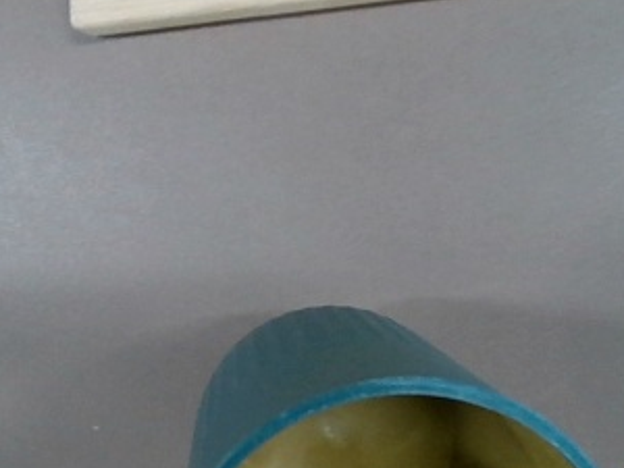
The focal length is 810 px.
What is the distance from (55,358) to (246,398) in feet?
0.50

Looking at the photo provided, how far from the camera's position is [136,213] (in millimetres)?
285

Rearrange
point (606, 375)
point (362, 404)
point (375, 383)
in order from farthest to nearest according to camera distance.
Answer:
point (606, 375), point (362, 404), point (375, 383)

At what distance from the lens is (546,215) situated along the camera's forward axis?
268 mm

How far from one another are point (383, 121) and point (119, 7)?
9.7cm

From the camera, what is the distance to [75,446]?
0.29m

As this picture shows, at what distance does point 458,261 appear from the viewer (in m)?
0.27

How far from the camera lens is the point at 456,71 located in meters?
0.27

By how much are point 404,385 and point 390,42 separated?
6.16 inches

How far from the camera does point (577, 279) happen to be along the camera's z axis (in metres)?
0.27

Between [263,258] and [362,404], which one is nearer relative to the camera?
[362,404]

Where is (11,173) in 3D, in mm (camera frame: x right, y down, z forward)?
(-112, -22, 291)

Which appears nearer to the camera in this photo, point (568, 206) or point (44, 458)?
point (568, 206)

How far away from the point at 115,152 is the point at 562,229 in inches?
6.07

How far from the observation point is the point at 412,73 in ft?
0.89

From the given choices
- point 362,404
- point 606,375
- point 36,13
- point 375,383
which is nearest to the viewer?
point 375,383

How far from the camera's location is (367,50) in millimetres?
272

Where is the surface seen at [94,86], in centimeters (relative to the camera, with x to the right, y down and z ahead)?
(-7.8, -5.3, 28.5)

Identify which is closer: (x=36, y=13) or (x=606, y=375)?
(x=606, y=375)

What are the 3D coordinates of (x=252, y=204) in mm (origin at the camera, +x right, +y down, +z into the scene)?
(-21, -10, 279)

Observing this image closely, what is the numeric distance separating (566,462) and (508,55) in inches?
5.97

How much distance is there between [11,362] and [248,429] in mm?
184

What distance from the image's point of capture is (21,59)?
289 millimetres
